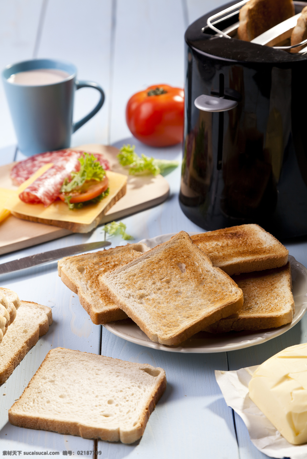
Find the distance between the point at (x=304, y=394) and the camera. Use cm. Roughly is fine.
49
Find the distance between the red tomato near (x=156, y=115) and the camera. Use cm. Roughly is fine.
82
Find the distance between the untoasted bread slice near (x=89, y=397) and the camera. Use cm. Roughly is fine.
53
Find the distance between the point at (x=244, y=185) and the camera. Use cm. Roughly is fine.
64
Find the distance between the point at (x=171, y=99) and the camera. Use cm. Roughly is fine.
83
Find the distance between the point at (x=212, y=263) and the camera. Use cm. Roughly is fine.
60
